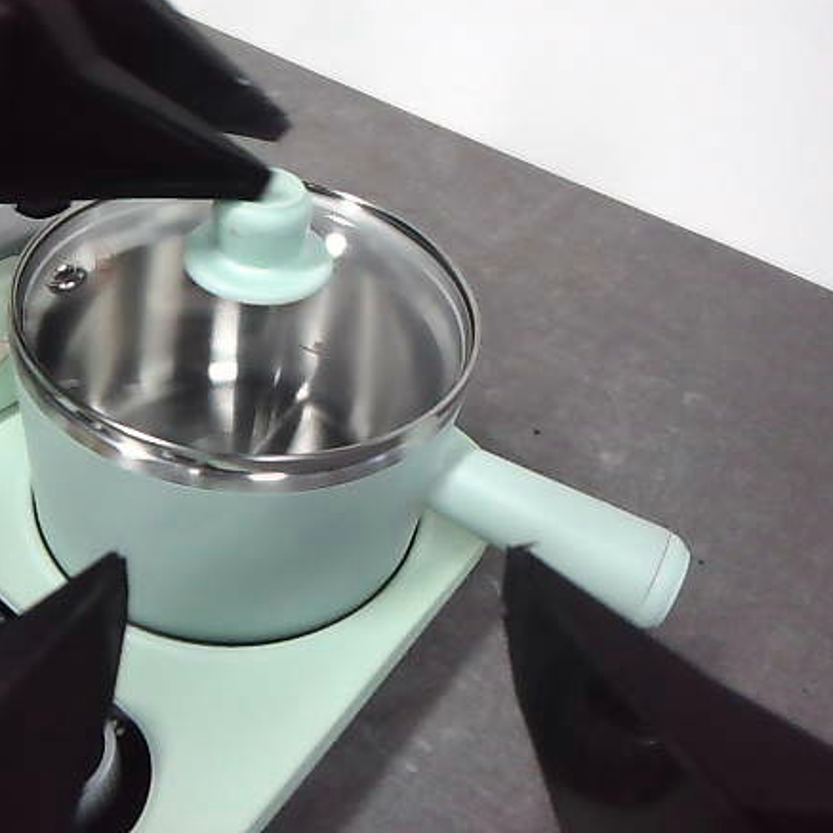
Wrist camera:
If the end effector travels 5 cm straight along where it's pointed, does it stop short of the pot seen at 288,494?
yes
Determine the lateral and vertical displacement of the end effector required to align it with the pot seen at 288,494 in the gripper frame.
0.8 cm to the left / 4.9 cm down
